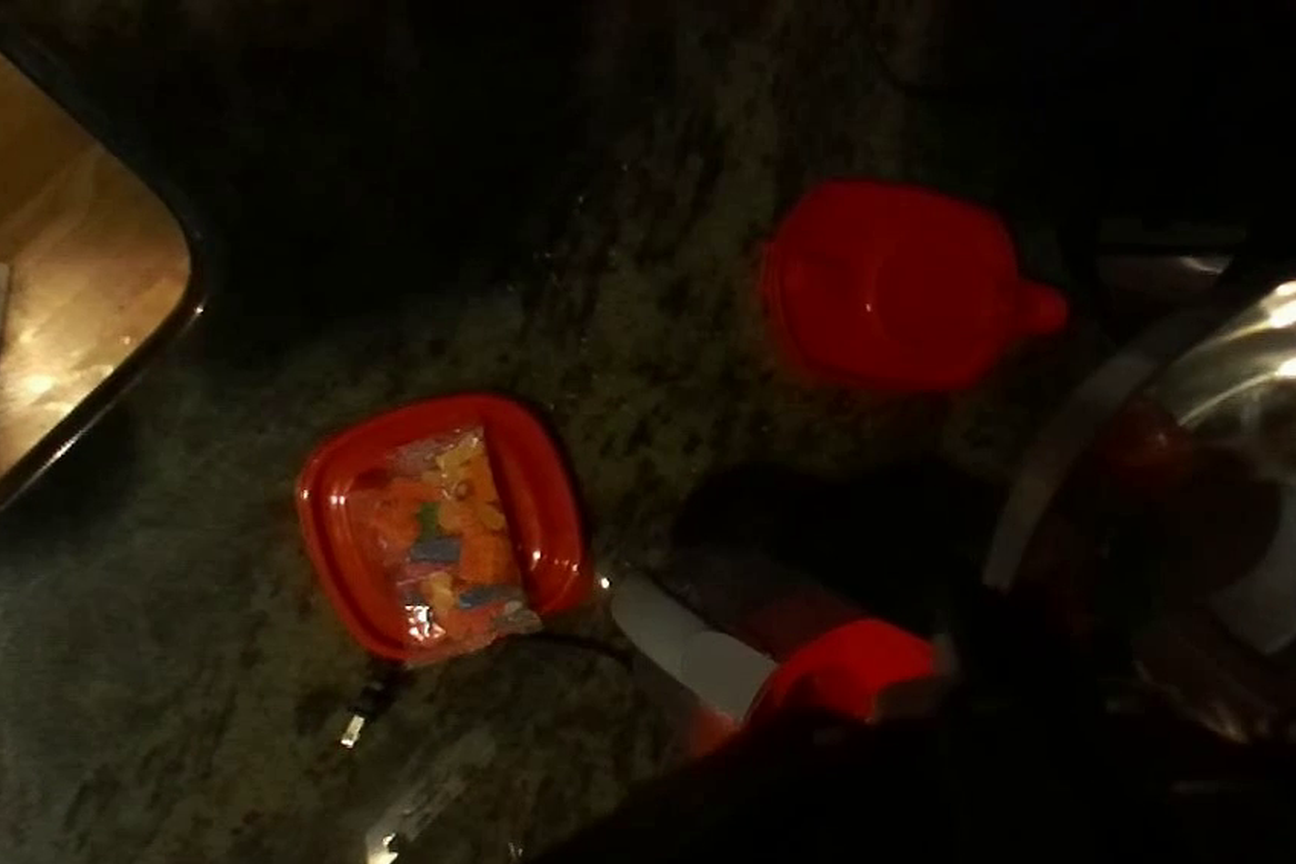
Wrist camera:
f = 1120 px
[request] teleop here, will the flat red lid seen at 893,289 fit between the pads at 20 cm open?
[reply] Yes
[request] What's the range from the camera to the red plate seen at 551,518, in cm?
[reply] 70.9
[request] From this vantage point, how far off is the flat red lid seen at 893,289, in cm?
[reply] 76.0
